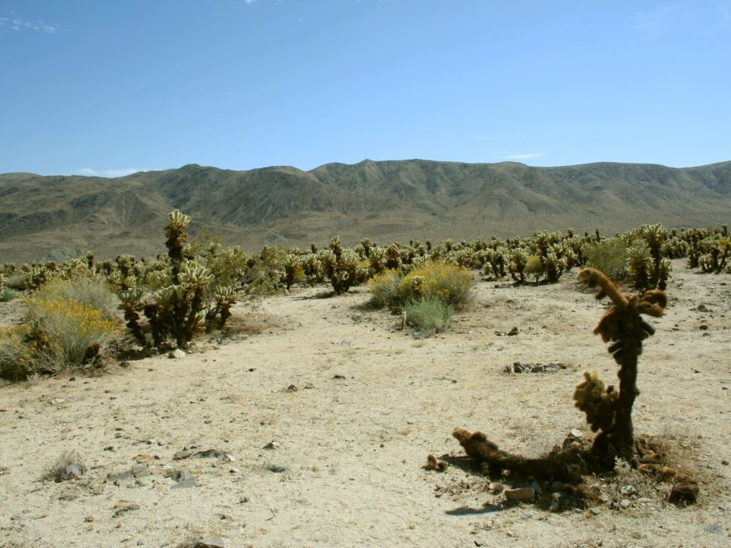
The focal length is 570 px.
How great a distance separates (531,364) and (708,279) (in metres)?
14.7

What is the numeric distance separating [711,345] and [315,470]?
317 inches

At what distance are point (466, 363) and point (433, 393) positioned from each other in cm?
196

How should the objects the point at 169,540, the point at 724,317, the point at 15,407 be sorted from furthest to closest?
the point at 724,317 → the point at 15,407 → the point at 169,540

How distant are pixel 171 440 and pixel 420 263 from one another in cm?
1470

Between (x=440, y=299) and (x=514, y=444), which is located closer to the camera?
(x=514, y=444)

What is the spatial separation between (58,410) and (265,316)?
26.4 feet

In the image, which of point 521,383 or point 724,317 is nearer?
point 521,383

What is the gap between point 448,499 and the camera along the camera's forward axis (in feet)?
16.7

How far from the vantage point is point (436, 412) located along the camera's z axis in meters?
7.49

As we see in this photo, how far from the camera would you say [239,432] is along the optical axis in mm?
6980

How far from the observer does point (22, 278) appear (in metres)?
31.3

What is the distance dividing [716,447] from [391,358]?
590cm

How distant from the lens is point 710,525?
433cm

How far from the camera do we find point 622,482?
196 inches

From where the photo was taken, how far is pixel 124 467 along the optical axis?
600 cm

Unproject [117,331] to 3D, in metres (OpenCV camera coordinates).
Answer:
(-5.04, 1.18, 11.57)

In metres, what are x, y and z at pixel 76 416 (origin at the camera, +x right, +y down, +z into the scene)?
(-3.90, 1.93, 7.68)

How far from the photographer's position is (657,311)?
5.12 meters

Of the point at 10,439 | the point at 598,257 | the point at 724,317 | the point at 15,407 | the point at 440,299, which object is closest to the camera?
the point at 10,439

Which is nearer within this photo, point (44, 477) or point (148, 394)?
point (44, 477)

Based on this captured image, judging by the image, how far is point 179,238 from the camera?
1458cm

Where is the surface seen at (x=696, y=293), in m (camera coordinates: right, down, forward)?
(9.92, 0.58, 17.00)
